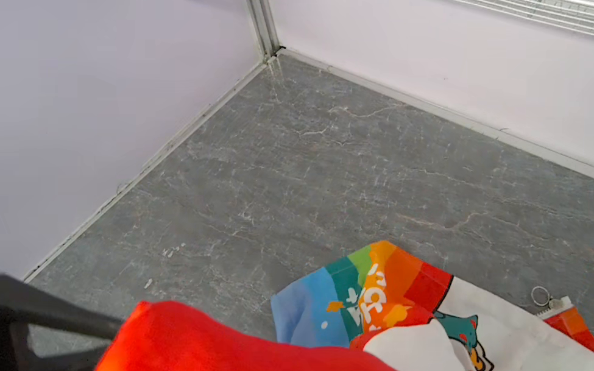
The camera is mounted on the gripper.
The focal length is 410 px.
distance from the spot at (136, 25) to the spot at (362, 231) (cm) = 47.7
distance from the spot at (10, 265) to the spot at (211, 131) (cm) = 37.1
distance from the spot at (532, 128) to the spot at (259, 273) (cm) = 45.4
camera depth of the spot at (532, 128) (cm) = 60.2
